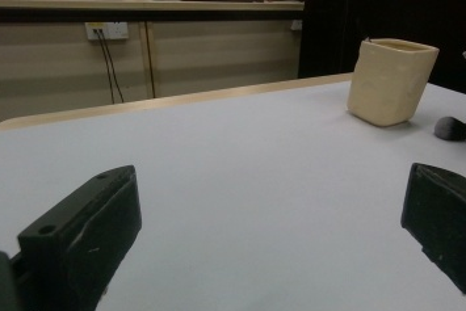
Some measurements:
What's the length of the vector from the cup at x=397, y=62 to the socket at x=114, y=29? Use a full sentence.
Taking depth into account, the cup at x=397, y=62 and the socket at x=114, y=29 are 49.7 in apart.
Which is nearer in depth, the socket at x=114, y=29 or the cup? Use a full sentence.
Of the socket at x=114, y=29 and the cup, the shallower in depth is the cup.
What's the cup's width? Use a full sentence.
The cup measures 3.9 in across.
